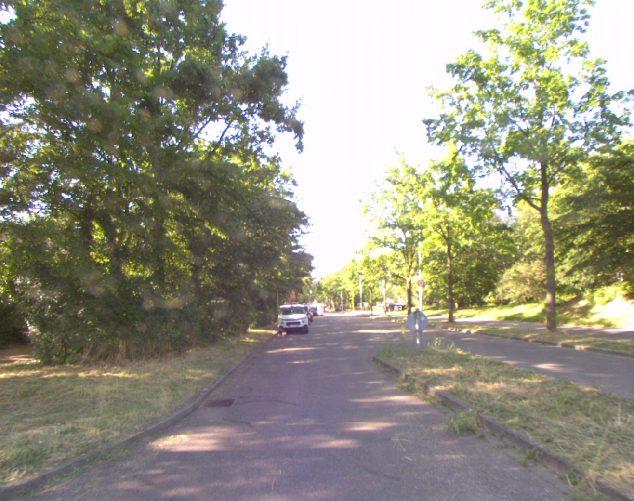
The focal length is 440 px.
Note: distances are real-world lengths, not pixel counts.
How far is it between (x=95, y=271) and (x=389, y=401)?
7.56 metres

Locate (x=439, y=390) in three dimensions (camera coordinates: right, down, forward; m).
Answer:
(2.07, 2.40, 7.25)

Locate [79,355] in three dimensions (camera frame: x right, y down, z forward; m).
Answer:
(-6.13, 2.71, 10.83)

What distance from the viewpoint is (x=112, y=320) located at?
1074cm

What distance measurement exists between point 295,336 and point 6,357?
13.5 meters

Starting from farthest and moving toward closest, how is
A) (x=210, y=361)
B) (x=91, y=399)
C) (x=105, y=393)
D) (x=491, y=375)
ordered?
(x=210, y=361) > (x=491, y=375) > (x=105, y=393) > (x=91, y=399)

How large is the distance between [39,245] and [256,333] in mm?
16842

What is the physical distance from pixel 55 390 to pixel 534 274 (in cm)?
3399

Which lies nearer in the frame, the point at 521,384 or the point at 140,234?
the point at 521,384

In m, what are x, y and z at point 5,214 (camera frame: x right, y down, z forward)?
(-7.22, -0.80, 10.14)

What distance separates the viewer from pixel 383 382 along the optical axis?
8.98 meters

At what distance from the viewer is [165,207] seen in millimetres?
10610

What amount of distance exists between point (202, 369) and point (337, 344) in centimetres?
810

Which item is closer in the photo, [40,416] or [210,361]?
[40,416]

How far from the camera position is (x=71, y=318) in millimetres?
10800

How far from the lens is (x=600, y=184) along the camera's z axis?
1914cm

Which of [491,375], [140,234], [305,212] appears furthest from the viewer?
[305,212]

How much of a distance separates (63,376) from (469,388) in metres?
8.96

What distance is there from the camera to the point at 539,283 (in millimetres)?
32596

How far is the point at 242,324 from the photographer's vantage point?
72.8 feet

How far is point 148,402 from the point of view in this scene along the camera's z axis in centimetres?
721

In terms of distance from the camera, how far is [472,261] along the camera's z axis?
156 feet
